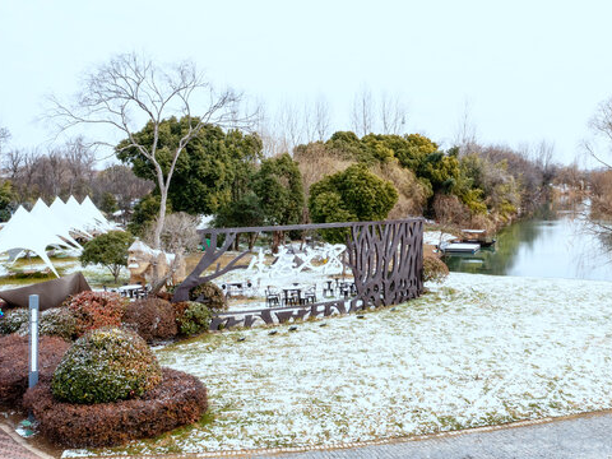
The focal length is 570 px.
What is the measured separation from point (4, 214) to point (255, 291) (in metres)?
32.0

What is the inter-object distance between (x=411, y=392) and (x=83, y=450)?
13.7ft

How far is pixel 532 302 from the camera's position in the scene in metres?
14.7

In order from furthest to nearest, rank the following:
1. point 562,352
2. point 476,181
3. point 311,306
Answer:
point 476,181 > point 311,306 > point 562,352

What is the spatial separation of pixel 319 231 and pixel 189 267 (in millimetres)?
7026

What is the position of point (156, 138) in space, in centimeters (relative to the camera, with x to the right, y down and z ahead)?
(-730, -446, 2847)

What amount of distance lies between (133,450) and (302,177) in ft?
84.7

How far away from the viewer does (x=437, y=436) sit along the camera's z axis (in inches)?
261

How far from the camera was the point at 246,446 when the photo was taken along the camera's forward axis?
632 centimetres

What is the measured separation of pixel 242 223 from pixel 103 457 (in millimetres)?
24023

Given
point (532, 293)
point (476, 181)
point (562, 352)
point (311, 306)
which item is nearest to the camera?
point (562, 352)

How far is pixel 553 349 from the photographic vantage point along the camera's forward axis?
9.99m

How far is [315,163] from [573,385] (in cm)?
2559

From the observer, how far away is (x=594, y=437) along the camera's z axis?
257 inches

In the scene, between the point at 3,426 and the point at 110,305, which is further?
the point at 110,305

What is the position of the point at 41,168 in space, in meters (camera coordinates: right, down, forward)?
(-29.57, -6.79, 65.98)

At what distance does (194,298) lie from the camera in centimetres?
1231

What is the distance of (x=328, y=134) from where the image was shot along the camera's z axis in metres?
53.1

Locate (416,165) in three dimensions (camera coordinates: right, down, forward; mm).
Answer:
(8228, -4798, 42140)

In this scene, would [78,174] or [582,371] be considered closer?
[582,371]

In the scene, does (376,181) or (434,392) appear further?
(376,181)

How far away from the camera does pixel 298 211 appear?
3031 centimetres

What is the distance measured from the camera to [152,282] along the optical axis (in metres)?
17.6
